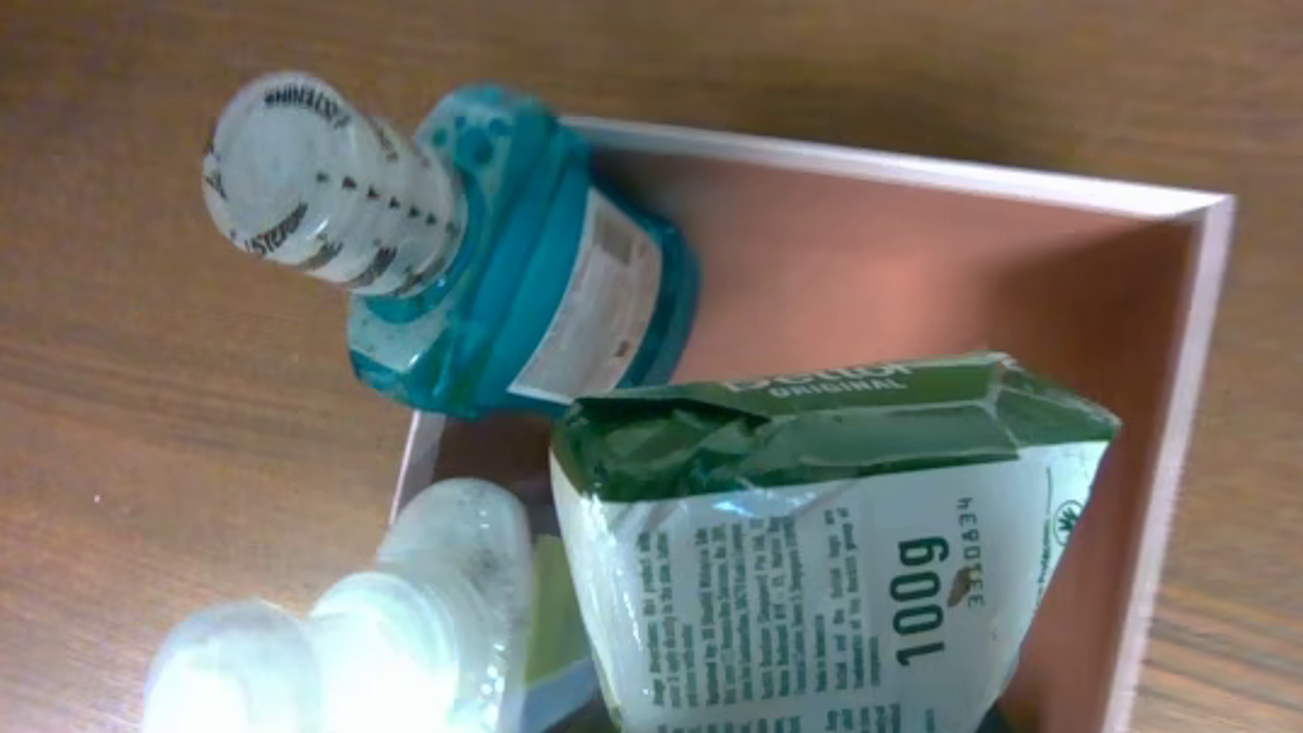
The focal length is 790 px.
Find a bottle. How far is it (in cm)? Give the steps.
Location: (518, 282)
Endpoints: (348, 346), (559, 124)
Span in the image = √((559 − 348)² + (346 − 124)²) = 306 px
Real span ≈ 7.0 cm
Distance = focal length × real span ÷ span in the image = 790 × 7.0 ÷ 306 = 18.1 cm
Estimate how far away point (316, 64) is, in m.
0.351
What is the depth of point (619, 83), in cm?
31.5
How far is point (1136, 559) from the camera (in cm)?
17.6
